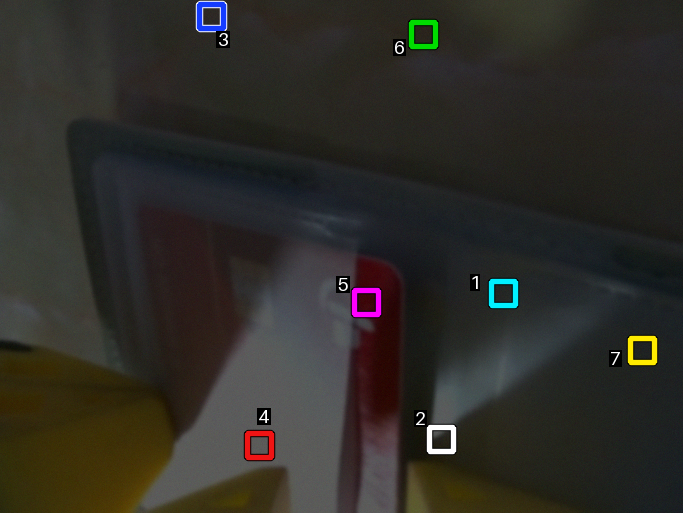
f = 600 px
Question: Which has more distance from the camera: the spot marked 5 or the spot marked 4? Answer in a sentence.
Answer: Between the spot marked 4 and the spot marked 5, the more distant from the lens is the spot marked 4.

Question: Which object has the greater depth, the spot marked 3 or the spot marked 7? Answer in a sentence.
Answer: As for the spot marked 3 and the spot marked 7, the farther away is the spot marked 3.

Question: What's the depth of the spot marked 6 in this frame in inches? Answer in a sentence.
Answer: The distance between the camera and the spot marked 6 comes out to 3 inches.

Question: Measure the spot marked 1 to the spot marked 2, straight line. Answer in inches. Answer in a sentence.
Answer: The real-world distance between the spot marked 1 and the spot marked 2 is approximately 1 inch.

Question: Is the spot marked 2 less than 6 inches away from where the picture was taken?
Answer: Yes

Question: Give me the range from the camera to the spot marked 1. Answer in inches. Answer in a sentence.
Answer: Looking through the camera, the spot marked 1 is about 3 inches away.

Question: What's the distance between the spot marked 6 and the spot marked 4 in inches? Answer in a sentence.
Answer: Measured point to point, the spot marked 6 and the spot marked 4 are 3 inches apart.

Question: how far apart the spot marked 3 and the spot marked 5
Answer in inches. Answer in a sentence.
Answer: As the crow flies, the spot marked 3 to the spot marked 5 is 2 inches.

